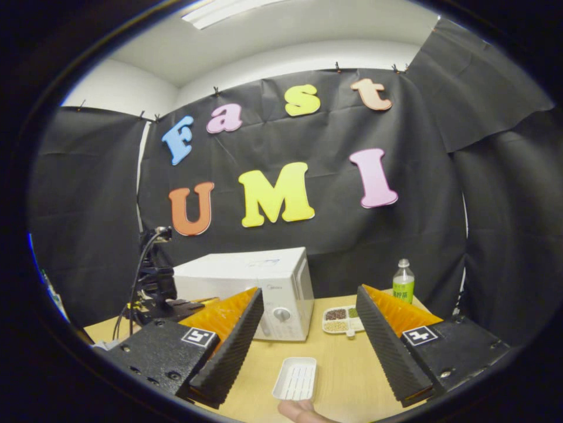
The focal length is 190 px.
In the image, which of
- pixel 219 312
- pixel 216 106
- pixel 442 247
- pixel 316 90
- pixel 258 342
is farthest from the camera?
pixel 216 106

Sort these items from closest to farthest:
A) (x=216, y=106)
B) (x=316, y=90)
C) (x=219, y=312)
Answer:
(x=219, y=312) < (x=316, y=90) < (x=216, y=106)

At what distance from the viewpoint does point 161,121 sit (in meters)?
0.983

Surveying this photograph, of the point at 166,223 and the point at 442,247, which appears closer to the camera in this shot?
the point at 442,247

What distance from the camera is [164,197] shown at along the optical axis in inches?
37.48

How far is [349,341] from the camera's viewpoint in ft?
1.140

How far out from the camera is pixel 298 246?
0.826m

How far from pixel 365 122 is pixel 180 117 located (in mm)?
1144

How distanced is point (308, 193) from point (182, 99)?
1432 millimetres

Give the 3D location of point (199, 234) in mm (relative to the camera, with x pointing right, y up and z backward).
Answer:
(-447, -138, -936)

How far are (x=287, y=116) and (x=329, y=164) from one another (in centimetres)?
37.9

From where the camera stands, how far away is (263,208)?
0.885 metres

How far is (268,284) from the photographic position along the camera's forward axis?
405 mm

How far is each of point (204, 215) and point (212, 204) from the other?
0.074 metres

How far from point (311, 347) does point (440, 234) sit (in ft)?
2.404

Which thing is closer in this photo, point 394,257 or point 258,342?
point 258,342

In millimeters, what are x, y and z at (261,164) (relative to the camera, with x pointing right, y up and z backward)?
(-103, 264, -898)

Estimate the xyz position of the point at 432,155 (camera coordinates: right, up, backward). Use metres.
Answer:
(0.682, 0.303, -0.616)

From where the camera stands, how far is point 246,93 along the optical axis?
93.9 cm

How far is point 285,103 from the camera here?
34.26 inches

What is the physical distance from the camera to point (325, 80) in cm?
80.9

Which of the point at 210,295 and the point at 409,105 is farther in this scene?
the point at 409,105

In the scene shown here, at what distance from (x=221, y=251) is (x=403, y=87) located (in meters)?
1.431
